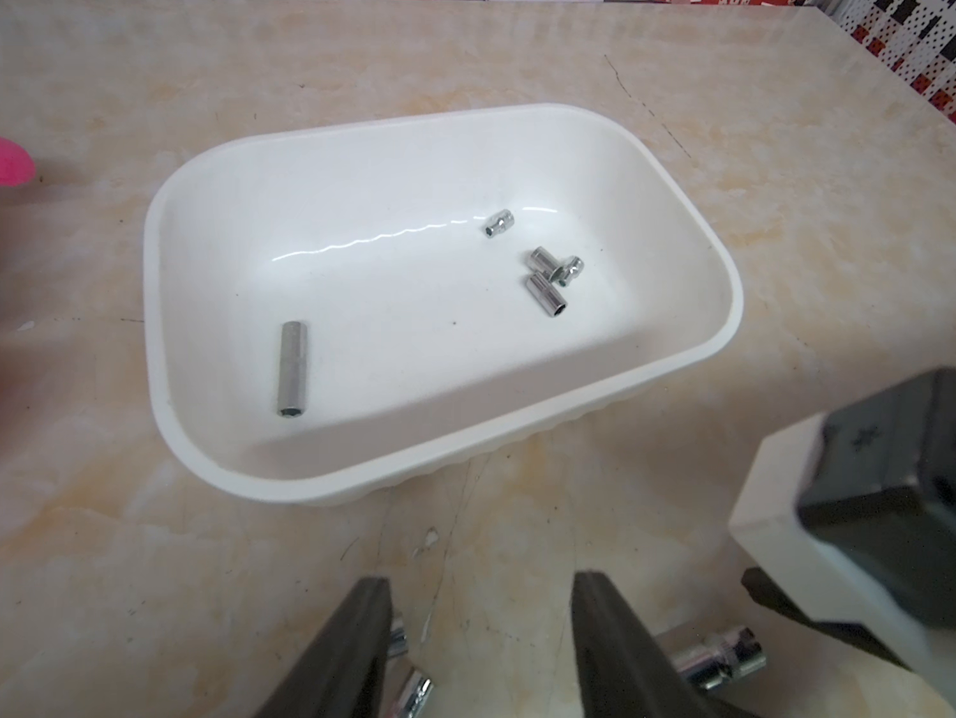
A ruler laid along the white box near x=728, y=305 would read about 245 mm.
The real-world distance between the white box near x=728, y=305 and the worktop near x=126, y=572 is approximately 274 mm.
